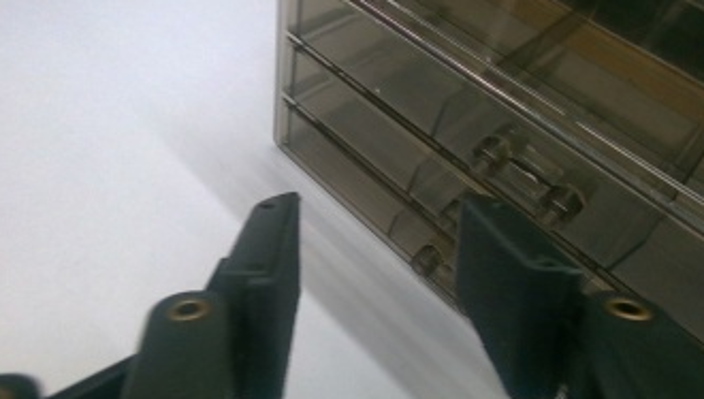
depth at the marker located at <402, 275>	Not in frame.
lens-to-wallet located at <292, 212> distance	Not found.
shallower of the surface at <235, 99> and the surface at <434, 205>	The surface at <434, 205>.
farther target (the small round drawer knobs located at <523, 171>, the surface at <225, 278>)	The small round drawer knobs located at <523, 171>.
